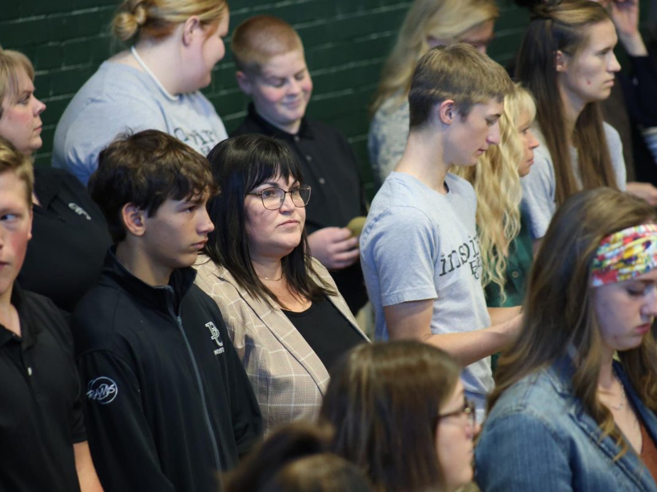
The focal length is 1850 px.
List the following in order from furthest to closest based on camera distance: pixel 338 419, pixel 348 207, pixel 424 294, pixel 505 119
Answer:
pixel 348 207
pixel 505 119
pixel 424 294
pixel 338 419

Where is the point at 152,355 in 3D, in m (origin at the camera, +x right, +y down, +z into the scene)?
(-0.43, 0.27, 4.51)

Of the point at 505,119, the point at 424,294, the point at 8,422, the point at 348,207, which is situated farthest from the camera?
the point at 348,207

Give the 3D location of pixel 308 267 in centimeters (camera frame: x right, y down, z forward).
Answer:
(-6, 7, 569)

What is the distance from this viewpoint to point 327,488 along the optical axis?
250 cm

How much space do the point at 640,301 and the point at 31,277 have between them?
198 centimetres

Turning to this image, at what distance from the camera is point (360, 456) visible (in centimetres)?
319

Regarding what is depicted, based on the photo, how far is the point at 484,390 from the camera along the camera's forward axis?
5.69 meters

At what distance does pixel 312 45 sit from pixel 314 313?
3.91 meters

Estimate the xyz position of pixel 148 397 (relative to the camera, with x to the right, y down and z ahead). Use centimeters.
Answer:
(-43, 37, 448)

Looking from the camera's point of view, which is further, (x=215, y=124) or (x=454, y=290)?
(x=215, y=124)

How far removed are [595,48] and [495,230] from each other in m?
1.26

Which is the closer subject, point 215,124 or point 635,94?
point 215,124

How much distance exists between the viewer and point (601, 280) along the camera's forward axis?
403 cm

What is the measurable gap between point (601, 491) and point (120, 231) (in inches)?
61.2

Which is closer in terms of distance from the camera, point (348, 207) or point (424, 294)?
point (424, 294)

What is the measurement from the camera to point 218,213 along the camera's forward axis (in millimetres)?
5359

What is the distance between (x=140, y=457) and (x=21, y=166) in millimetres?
742

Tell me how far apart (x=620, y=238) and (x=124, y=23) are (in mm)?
3153

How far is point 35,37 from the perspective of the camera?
7.54m

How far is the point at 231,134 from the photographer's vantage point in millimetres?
8307

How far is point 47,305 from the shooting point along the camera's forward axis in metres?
4.51

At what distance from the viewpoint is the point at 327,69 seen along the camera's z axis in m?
9.31
